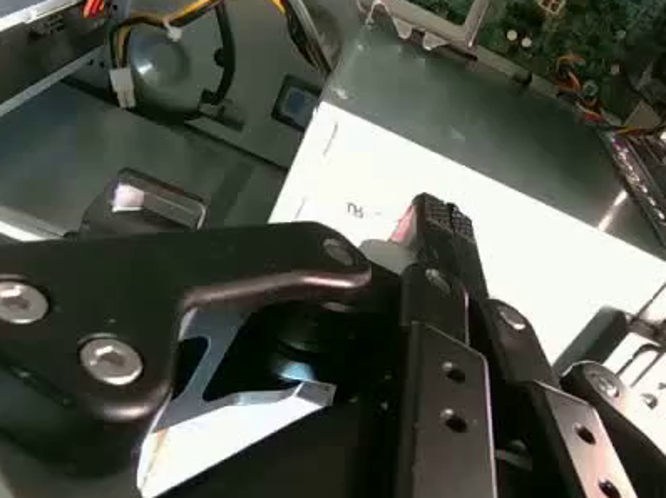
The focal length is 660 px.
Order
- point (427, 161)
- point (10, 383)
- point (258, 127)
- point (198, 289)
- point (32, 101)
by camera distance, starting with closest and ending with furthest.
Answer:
1. point (10, 383)
2. point (198, 289)
3. point (427, 161)
4. point (32, 101)
5. point (258, 127)

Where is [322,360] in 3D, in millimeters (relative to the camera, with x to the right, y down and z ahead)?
(-2, 20, 116)

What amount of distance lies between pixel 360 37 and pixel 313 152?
89 millimetres

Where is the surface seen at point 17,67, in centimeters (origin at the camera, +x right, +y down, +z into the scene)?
(-11.9, -6.8, 26.5)

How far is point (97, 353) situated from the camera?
2.95 inches

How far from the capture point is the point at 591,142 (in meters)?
0.292

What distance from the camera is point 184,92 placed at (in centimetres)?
35.8

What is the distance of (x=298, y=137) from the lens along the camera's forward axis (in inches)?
14.27

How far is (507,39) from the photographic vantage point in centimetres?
30.8

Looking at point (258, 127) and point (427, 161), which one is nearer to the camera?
point (427, 161)

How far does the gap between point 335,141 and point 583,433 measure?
0.429 ft

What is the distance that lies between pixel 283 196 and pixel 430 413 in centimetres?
14.2

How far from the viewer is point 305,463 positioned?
0.077 m

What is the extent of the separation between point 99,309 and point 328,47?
26.9cm

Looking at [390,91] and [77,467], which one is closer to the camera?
[77,467]

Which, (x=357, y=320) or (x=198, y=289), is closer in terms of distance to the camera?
(x=198, y=289)

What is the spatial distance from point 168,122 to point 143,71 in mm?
29

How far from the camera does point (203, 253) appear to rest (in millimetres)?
101

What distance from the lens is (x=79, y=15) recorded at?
0.298 m

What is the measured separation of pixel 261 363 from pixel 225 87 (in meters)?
0.265

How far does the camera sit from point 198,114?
1.192ft

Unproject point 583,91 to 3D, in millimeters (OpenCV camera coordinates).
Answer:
(123, -78, 318)

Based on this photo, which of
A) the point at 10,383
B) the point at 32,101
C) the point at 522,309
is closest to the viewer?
the point at 10,383
